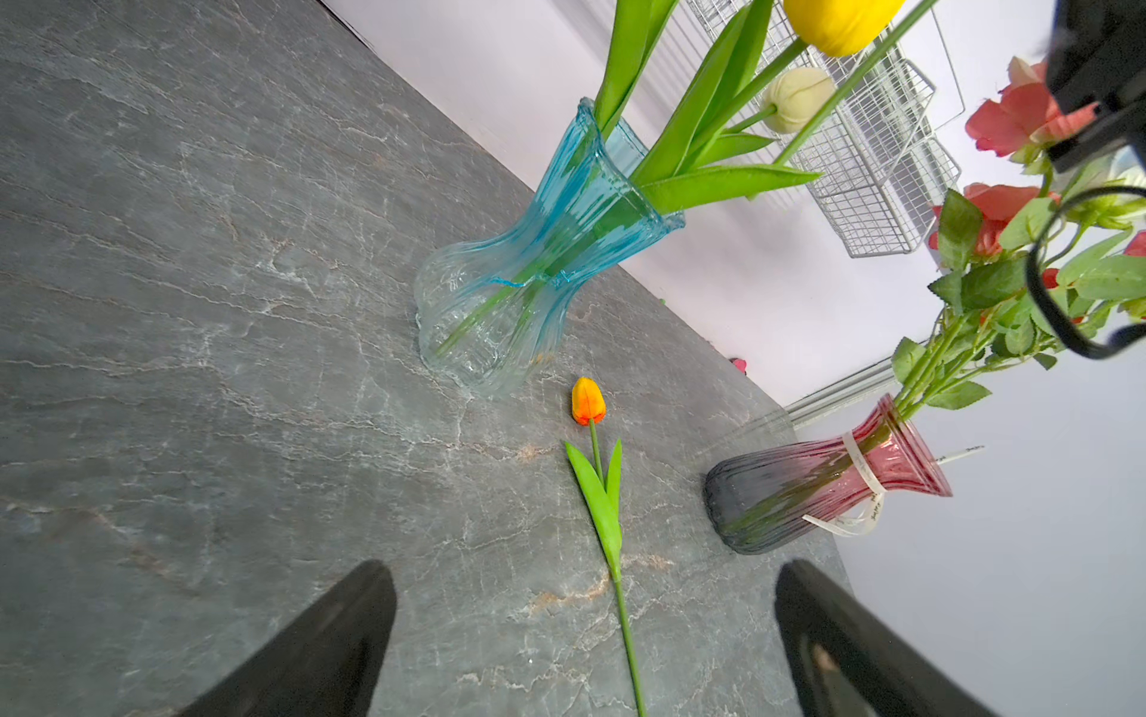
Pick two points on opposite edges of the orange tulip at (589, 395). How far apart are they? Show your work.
Actual span ≈ 4.2 cm
Opposite edges: (589, 378), (589, 424)
Span in the image = 424 - 378 = 46 px
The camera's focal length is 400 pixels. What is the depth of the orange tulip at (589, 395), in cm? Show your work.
Distance = focal length * actual span / span in the image = 400 * 4.2 / 46 = 36.5 cm
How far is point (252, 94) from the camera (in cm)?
30.9
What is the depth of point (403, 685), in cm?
20.3
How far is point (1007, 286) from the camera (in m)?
0.308
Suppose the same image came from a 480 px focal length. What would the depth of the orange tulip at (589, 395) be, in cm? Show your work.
Distance = focal length * actual span / span in the image = 480 * 4.2 / 46 = 43.8 cm
